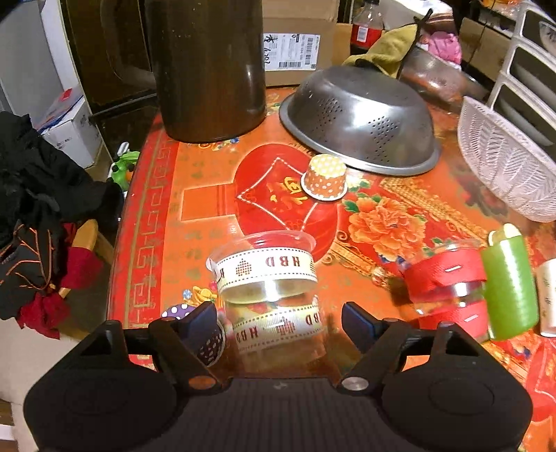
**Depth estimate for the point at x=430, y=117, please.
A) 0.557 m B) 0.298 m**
B)

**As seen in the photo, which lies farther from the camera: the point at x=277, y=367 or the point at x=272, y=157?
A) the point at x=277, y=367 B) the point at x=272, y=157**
B)

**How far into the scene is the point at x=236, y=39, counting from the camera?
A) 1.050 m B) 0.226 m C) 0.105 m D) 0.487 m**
B)

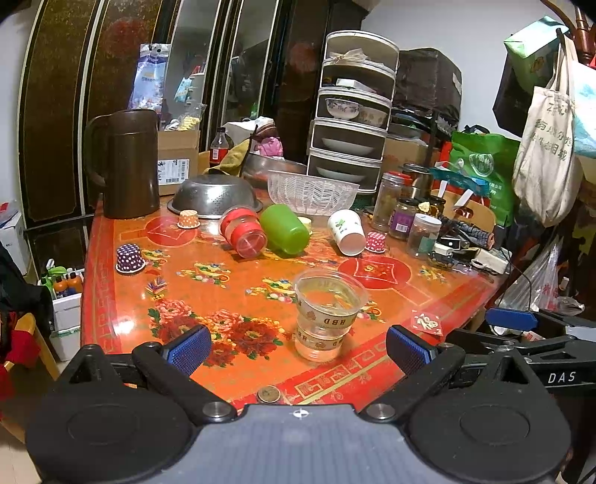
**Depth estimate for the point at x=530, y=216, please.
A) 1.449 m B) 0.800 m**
B)

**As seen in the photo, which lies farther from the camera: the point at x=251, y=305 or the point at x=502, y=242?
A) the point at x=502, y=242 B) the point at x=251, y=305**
A)

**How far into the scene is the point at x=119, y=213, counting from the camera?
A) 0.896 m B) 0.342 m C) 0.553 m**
C)

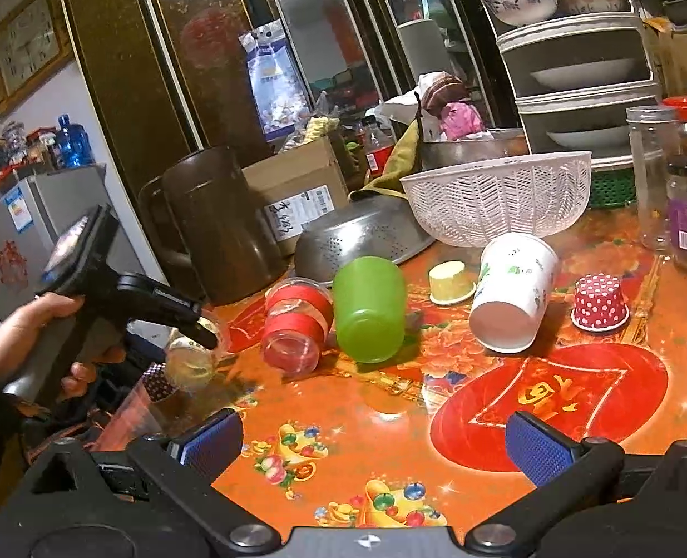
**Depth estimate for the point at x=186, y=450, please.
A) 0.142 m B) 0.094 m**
B)

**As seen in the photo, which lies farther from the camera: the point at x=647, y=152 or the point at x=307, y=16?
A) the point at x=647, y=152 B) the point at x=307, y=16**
B)

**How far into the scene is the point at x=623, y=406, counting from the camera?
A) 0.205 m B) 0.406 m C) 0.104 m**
A)

